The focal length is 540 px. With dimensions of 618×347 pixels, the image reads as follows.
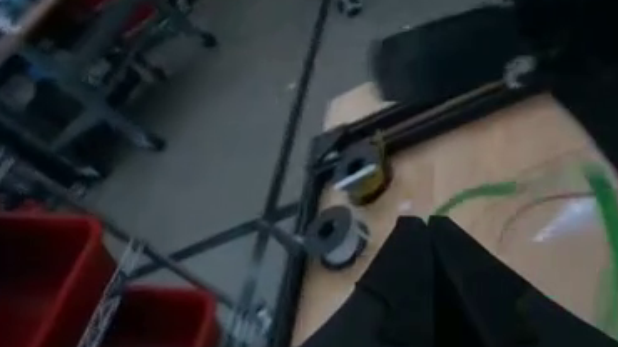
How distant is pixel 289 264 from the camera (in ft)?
2.13

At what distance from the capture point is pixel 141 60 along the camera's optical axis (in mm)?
4338

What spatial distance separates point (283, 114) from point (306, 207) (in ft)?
6.91

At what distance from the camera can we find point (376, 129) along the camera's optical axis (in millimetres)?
700

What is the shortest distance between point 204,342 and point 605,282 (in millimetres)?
1176

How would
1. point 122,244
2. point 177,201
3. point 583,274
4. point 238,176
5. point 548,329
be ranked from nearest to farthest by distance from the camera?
point 548,329
point 583,274
point 122,244
point 238,176
point 177,201

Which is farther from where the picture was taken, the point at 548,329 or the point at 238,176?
the point at 238,176

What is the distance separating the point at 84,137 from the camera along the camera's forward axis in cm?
395.3

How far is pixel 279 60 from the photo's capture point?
10.691 ft

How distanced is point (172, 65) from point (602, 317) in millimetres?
4618

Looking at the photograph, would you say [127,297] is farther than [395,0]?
No

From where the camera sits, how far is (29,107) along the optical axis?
3836 millimetres

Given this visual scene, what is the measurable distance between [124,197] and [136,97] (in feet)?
3.90

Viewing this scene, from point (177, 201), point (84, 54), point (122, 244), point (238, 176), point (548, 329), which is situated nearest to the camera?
point (548, 329)

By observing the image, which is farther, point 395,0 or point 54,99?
point 54,99

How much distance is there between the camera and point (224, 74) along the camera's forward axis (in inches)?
147.63

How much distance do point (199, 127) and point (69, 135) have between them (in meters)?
0.97

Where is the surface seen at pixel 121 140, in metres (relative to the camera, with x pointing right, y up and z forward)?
(-1.332, 0.241, 4.101)

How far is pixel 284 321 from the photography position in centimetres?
60.3

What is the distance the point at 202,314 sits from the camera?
146.4cm

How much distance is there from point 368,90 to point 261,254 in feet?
4.63

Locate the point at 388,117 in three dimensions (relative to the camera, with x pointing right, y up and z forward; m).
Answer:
(0.104, 0.073, 0.698)

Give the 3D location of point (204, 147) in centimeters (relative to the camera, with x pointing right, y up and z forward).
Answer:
(-57.7, 15.0, 316.5)
